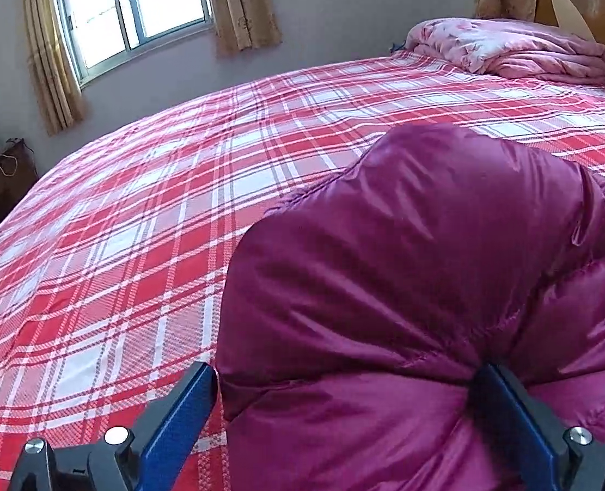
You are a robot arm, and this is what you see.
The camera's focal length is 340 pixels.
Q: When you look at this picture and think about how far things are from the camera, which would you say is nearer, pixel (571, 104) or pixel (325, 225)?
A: Going with pixel (325, 225).
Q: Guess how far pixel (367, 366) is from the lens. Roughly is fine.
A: That's 84 millimeters.
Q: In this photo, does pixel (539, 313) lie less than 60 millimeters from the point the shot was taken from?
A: No
